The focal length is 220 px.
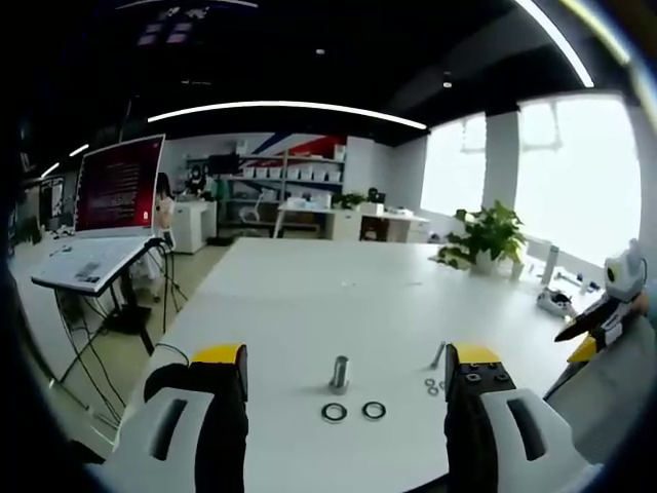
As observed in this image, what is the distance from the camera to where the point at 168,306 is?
1.590 metres

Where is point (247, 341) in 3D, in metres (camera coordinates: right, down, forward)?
(-0.185, 0.178, 0.367)

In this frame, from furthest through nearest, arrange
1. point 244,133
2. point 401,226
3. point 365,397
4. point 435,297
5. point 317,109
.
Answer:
1. point 244,133
2. point 317,109
3. point 401,226
4. point 435,297
5. point 365,397

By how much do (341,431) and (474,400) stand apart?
247mm

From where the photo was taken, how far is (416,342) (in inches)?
16.35

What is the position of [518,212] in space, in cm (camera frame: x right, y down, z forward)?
(222.0, -48.0, 204.6)

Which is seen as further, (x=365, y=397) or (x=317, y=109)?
(x=317, y=109)

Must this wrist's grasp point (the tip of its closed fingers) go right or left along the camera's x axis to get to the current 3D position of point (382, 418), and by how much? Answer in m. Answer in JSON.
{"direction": "right", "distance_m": 0.058}

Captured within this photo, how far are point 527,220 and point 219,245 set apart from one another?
4772 millimetres

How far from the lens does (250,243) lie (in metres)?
1.026

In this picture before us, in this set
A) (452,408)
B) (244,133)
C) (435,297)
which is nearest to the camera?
(452,408)

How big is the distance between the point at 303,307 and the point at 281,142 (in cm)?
572.0

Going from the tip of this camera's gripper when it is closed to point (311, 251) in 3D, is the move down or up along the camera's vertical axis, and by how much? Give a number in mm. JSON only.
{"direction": "up", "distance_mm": 46}

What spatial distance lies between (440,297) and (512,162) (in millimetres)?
2701

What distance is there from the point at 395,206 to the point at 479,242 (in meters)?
4.872

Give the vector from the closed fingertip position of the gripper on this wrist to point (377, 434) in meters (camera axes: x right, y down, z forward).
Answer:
(0.048, 0.193, 0.082)

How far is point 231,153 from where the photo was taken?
4.852 metres

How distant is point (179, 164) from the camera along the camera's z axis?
4.470m

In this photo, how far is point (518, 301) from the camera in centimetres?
60.7

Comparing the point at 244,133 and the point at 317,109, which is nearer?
the point at 317,109

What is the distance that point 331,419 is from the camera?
228 millimetres

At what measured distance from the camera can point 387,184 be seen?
576.1 cm

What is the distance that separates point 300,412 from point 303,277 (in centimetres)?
48.8

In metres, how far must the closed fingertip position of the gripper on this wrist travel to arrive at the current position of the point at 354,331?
0.346

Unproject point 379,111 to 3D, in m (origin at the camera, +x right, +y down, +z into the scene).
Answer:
(0.809, -3.098, 4.097)

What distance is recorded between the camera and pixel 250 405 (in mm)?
230

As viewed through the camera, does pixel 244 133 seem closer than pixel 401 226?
No
